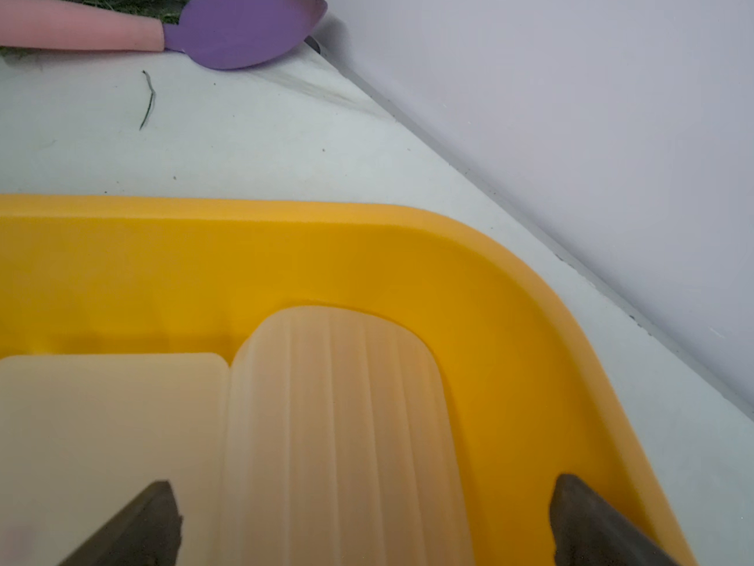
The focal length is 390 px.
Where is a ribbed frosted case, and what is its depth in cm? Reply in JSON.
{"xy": [339, 407], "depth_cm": 13.4}
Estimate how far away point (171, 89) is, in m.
0.242
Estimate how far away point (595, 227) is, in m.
0.233
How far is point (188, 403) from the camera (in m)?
0.128
